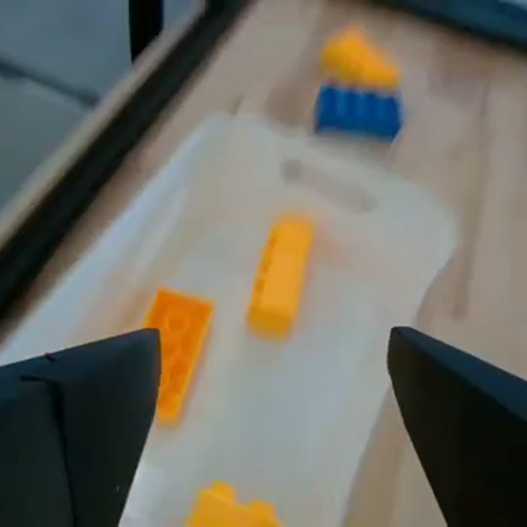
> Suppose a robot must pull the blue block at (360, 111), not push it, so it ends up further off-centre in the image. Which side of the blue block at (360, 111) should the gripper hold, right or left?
Right
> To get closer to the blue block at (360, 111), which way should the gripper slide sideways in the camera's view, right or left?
Right
